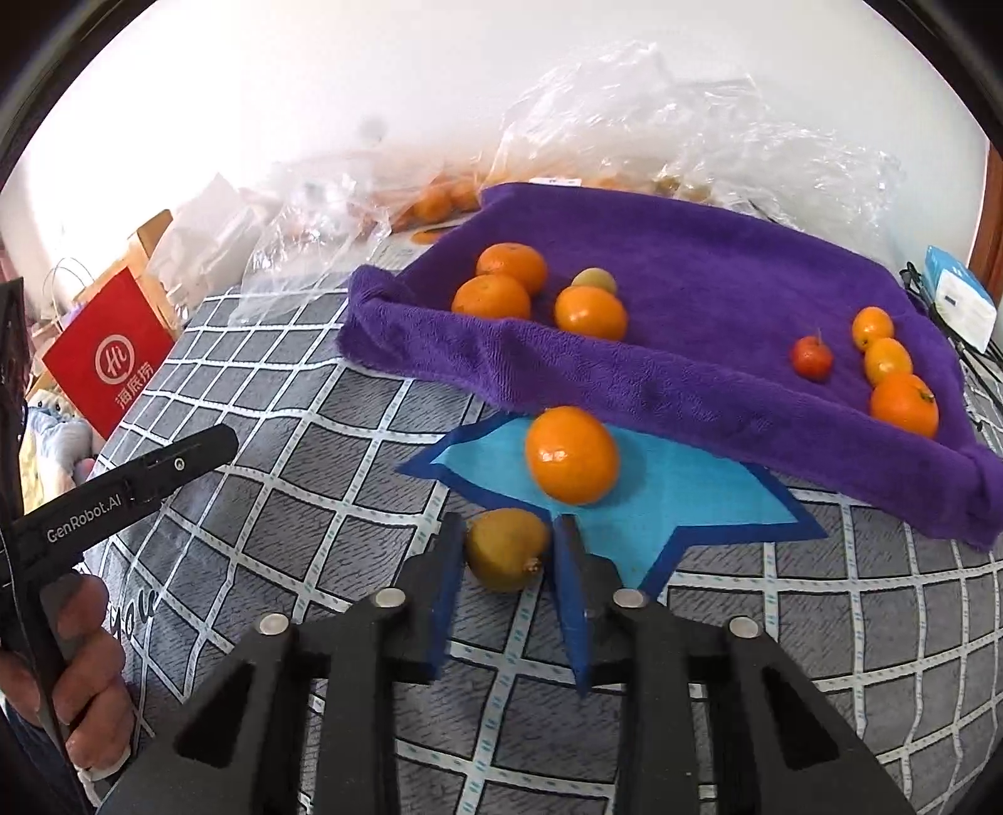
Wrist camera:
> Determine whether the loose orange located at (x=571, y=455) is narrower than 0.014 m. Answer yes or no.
no
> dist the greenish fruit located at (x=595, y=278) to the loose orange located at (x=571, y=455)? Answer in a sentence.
The estimated distance from the loose orange located at (x=571, y=455) to the greenish fruit located at (x=595, y=278) is 0.113 m.
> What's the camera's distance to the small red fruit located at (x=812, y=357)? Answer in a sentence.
In this image, the depth of the small red fruit located at (x=812, y=357) is roughly 0.147 m.
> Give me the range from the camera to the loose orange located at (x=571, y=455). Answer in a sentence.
As far as I can tell, the loose orange located at (x=571, y=455) is 0.123 m from the camera.
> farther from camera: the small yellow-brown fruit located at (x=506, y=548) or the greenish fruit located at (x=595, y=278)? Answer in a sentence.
Between the small yellow-brown fruit located at (x=506, y=548) and the greenish fruit located at (x=595, y=278), the greater distance from the camera belongs to the greenish fruit.
